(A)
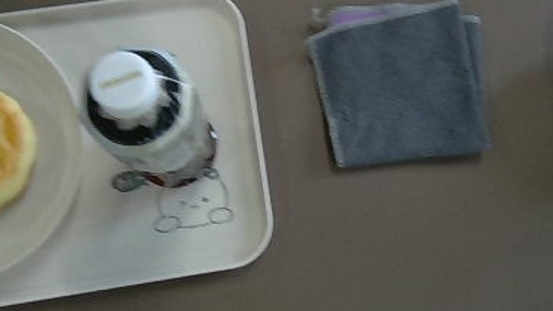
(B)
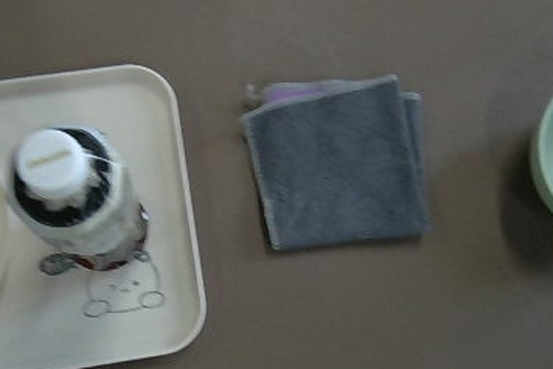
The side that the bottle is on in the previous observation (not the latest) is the left.
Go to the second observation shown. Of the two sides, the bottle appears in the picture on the left.
